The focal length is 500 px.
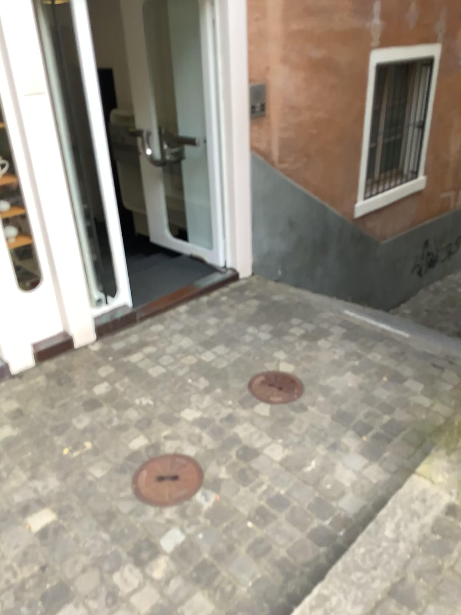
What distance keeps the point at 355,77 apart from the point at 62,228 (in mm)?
3021

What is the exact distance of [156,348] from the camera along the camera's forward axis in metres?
3.17

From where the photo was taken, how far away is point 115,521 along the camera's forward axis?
1969 millimetres

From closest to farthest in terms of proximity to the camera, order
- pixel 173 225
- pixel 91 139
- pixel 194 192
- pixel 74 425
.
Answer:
pixel 74 425, pixel 91 139, pixel 194 192, pixel 173 225

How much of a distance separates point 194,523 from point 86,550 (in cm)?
41

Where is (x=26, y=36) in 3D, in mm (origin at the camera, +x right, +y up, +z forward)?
(-970, 1264, 2398)

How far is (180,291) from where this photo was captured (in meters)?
3.78

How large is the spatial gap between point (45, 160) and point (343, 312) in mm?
2169

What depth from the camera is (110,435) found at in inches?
96.0

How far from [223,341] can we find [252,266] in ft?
3.58

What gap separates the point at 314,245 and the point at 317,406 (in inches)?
92.8

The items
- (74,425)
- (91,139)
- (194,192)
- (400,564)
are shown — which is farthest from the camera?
(194,192)

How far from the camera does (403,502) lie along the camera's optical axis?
1.85 m

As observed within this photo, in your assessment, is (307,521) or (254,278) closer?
(307,521)

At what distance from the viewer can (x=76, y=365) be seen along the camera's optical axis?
3.01 metres

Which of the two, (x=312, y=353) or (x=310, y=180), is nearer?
(x=312, y=353)

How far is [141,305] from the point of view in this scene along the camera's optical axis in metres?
3.60

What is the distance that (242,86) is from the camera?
343 cm

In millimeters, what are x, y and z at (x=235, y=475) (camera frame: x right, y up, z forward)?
(25, -762, 2189)

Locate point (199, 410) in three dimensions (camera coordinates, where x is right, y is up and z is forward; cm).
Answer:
(-16, -57, 261)

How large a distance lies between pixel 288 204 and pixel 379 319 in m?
1.28

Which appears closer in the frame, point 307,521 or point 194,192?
point 307,521

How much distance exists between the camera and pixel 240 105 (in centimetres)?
347
